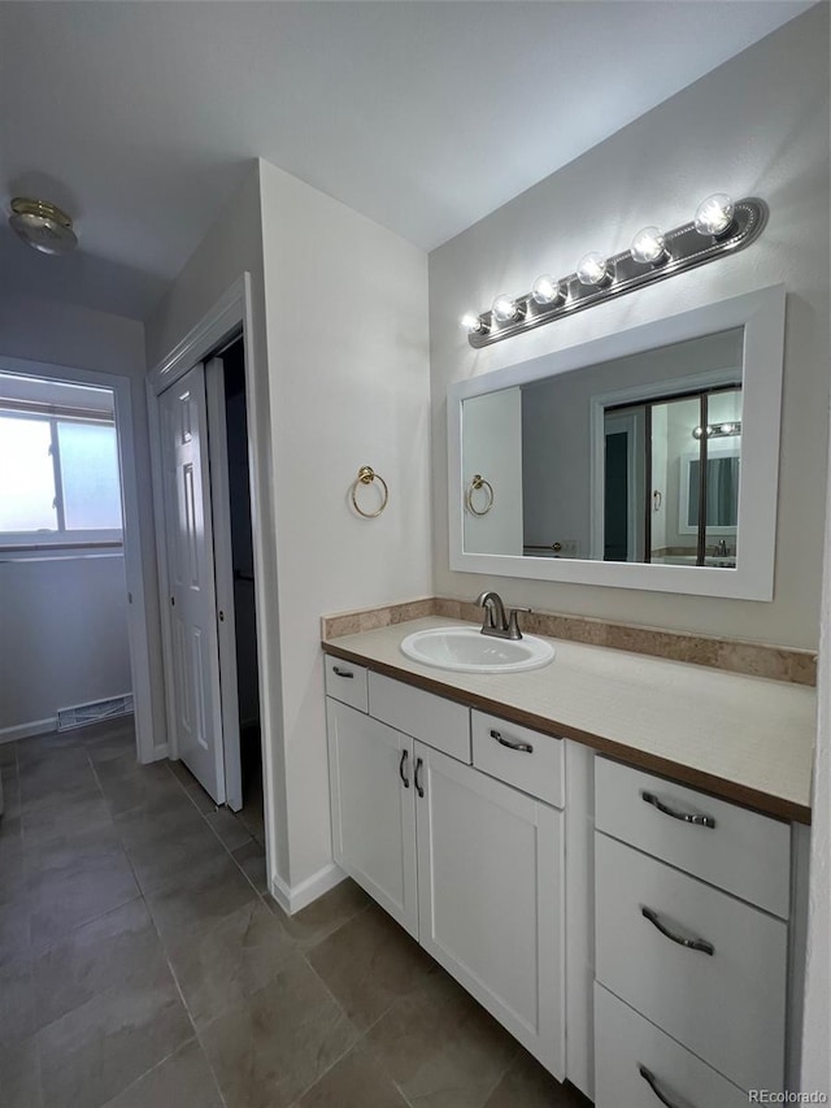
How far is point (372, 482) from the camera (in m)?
1.637
